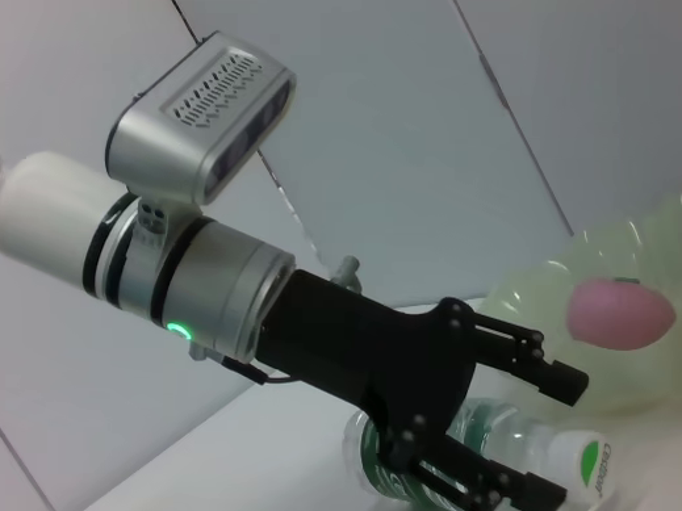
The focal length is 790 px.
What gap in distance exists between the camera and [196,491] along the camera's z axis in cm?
70.4

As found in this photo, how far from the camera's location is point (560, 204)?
0.657 meters

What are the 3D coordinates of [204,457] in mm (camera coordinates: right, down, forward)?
(-132, 196, 778)

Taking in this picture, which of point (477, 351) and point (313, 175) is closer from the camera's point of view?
point (477, 351)

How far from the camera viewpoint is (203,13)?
0.914m

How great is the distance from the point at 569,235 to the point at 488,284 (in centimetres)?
13.1

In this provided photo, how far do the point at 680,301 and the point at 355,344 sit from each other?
0.289 meters

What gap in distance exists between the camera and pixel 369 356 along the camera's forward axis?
355 mm

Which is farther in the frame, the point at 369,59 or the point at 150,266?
the point at 369,59

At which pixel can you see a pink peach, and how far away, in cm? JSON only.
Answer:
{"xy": [623, 314], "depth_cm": 48.5}

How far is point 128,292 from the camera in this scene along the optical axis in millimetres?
373

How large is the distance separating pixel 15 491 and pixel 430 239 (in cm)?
49.3

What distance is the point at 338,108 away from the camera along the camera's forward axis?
81.4cm

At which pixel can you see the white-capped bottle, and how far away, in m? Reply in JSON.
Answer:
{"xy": [572, 465], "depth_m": 0.361}

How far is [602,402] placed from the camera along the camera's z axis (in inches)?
18.42

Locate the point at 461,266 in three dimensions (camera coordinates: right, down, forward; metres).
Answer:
(0.121, 0.011, 0.797)

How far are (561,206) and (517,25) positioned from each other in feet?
0.505

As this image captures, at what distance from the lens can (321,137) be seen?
865 millimetres

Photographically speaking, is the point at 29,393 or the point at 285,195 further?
the point at 285,195
